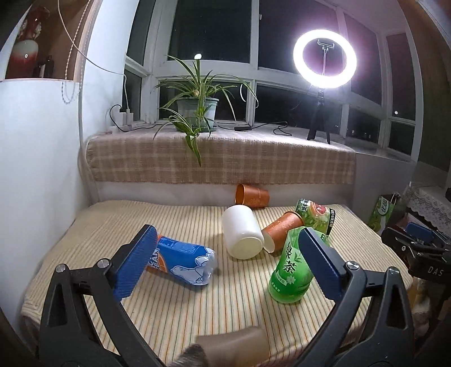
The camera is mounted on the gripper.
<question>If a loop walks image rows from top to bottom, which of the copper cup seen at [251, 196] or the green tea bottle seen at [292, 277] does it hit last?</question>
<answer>the green tea bottle</answer>
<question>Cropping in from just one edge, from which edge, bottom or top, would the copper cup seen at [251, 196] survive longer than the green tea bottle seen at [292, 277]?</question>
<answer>bottom</answer>
